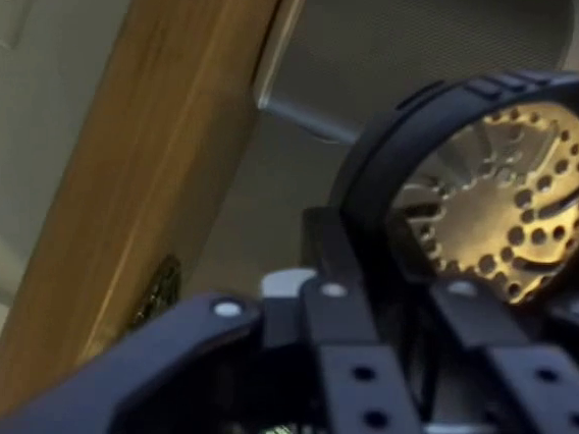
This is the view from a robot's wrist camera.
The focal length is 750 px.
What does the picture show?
A close, tilted view of dark gripper parts near a round black-rimmed object with a metal disc full of holes, beside a brown wooden edge and a grey finely textured object.
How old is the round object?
Can't tell from the photo.
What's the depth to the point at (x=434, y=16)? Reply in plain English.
Somewhere near 0.391 m.
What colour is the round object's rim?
Black.
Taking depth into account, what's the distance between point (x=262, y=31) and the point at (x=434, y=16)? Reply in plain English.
About 0.089 m, straight-line.
